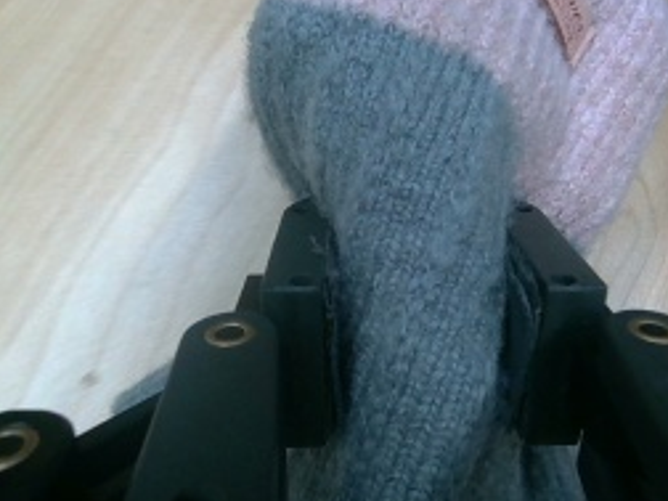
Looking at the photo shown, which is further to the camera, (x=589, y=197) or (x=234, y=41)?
(x=234, y=41)

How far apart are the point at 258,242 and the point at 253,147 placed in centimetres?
3.2

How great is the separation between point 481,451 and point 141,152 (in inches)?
5.68

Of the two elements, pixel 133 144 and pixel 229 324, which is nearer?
pixel 229 324

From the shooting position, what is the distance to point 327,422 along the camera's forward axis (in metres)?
0.082

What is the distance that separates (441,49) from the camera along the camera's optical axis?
84 millimetres

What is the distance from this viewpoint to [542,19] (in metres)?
0.092

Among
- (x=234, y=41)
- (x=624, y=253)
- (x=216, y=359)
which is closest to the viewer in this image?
(x=216, y=359)

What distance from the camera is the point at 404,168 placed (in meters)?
0.080

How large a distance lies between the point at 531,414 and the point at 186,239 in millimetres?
121

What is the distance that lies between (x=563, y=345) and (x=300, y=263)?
3.8 centimetres

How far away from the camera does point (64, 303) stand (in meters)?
0.167

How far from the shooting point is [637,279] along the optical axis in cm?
16.5

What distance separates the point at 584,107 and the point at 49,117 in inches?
6.43

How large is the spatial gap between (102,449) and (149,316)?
0.332 ft

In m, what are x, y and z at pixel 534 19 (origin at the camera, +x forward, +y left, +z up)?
(0.091, -0.032, 0.037)

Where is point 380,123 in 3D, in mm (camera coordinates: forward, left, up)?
(81, -7, 18)

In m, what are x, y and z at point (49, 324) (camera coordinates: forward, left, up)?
(0.165, 0.079, -0.021)

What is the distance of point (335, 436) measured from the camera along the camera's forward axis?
0.083 m

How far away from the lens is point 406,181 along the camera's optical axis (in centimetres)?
8.0

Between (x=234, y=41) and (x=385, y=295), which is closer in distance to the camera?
(x=385, y=295)

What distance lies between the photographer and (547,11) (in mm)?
92

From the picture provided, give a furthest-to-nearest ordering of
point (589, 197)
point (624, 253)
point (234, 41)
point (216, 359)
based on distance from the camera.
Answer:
point (234, 41)
point (624, 253)
point (589, 197)
point (216, 359)
